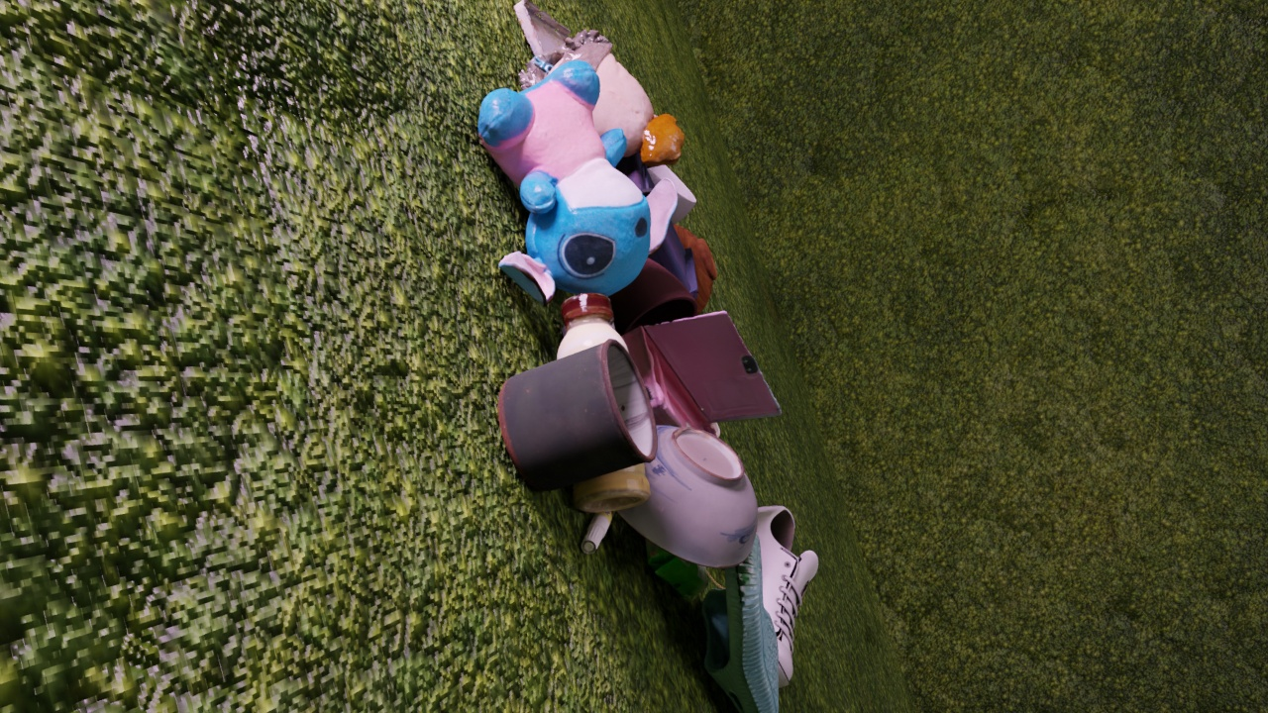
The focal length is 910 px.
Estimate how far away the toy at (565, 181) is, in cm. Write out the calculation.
Edge pixels: (576, 60), (576, 293)
Real size parallel to the image plane ≈ 19.1 cm
Size in the image = 293 - 60 = 233 px
Depth = focal length × real size / size in the image = 910 × 19.1 / 233 = 74.6 cm
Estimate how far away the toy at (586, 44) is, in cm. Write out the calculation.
Edge pixels: (533, 57), (682, 152)
Real size parallel to the image plane ≈ 17.5 cm
Size in the image = √((682 - 533)² + (152 - 57)²) = 177 px
Depth = focal length × real size / size in the image = 910 × 17.5 / 177 = 90.0 cm
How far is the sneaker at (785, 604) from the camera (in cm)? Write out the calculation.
Edge pixels: (772, 505), (786, 685)
Real size parallel to the image plane ≈ 21.0 cm
Size in the image = √((786 - 772)² + (685 - 505)²) = 181 px
Depth = focal length × real size / size in the image = 910 × 21.0 / 181 = 105.6 cm
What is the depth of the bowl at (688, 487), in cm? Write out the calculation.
Edge pixels: (645, 471), (756, 521)
Real size parallel to the image plane ≈ 9.9 cm
Size in the image = √((756 - 645)² + (521 - 471)²) = 122 px
Depth = focal length × real size / size in the image = 910 × 9.9 / 122 = 73.8 cm
